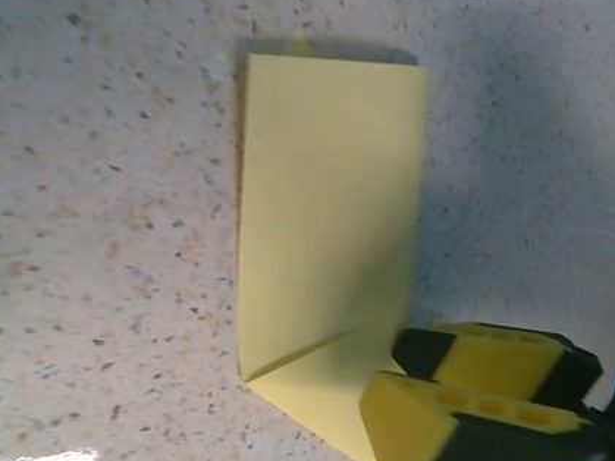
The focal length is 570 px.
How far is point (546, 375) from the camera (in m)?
0.222
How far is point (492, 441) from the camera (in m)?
0.155
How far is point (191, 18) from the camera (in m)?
0.143
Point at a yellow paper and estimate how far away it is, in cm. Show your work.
Pixel: (335, 128)
Edge pixels: (317, 433), (339, 60)
Size in the image = √((339 − 317)² + (433 − 60)²) = 374 px
True size ≈ 13.8 cm
Depth = focal length × true size ÷ size in the image = 570 × 13.8 ÷ 374 = 21.0 cm
